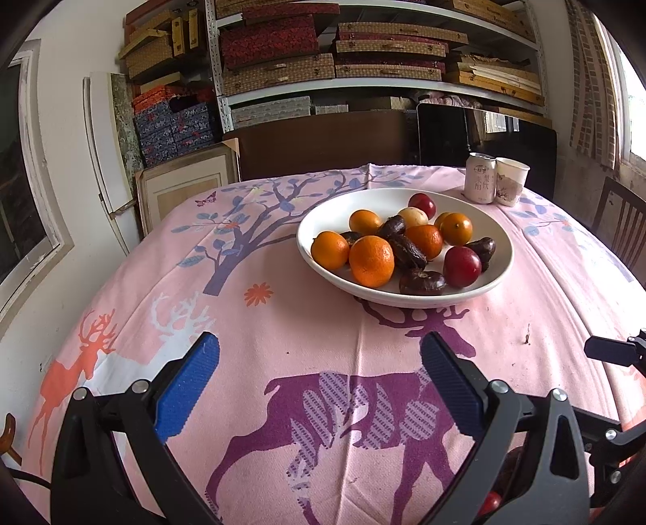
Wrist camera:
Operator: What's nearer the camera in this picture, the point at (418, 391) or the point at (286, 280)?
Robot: the point at (418, 391)
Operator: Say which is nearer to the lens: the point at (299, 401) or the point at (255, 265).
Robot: the point at (299, 401)
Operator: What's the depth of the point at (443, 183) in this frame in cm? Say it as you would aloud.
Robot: forty-eight centimetres
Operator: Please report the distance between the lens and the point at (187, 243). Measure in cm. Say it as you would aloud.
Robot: thirty-six centimetres
